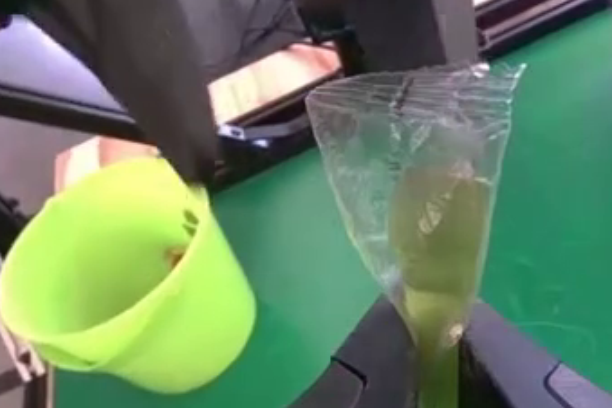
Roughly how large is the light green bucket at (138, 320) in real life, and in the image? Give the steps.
True span ≈ 16.1 cm
Opposite edges: (72, 187), (168, 393)
Span in pixels = √((168 - 72)² + (393 - 187)²) = 227 px
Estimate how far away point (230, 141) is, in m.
0.53
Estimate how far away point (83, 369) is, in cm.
34.8
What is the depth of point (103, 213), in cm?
43.0
